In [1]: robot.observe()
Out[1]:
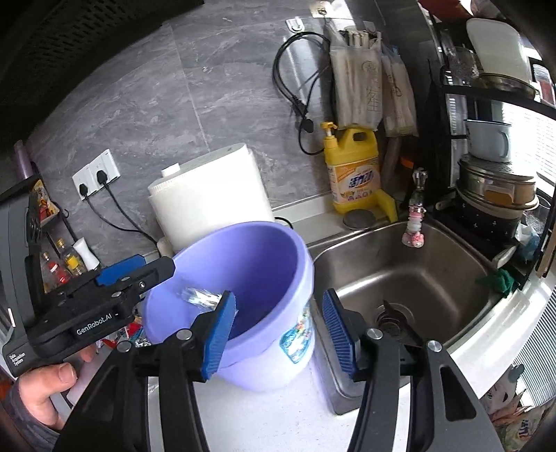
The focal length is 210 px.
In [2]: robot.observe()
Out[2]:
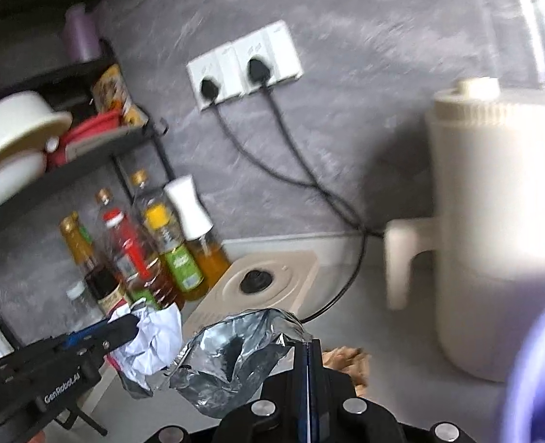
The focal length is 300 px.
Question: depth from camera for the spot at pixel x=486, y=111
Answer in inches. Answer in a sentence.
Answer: I'd estimate 5.2 inches.

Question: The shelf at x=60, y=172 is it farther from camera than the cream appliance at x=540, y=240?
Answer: yes

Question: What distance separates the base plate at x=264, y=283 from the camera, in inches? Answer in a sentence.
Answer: It's about 17.7 inches away.

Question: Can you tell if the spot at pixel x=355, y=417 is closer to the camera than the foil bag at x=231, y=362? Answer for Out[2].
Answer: yes

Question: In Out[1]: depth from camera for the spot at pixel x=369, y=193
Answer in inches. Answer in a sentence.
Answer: Its depth is about 20.3 inches.

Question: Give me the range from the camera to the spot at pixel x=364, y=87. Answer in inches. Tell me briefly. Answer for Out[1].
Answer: About 14.7 inches from the camera.

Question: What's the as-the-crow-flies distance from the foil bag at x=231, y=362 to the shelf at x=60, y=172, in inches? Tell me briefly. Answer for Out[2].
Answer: About 14.8 inches apart.

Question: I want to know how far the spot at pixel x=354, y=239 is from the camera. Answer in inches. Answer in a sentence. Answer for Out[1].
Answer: That's 18.9 inches.

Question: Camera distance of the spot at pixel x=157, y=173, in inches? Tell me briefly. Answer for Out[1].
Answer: Close to 18.6 inches.

